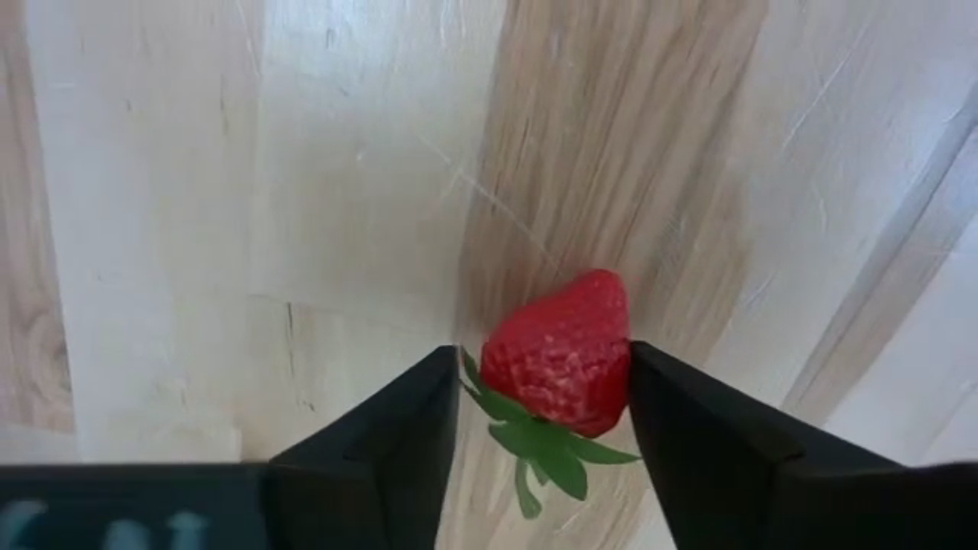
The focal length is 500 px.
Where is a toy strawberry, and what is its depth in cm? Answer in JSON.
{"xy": [547, 388], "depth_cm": 9.6}
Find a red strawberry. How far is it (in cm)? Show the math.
Location: (555, 350)
Edges: (484, 345), (628, 355)
Apparent span = sqrt((628 - 484)^2 + (355 - 345)^2) = 144 px
Real span ≈ 2.9 cm
Distance = focal length * real span / apparent span = 500 * 2.9 / 144 = 10.1 cm
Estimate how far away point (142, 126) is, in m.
0.097
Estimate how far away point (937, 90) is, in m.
0.091
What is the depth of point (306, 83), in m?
0.093
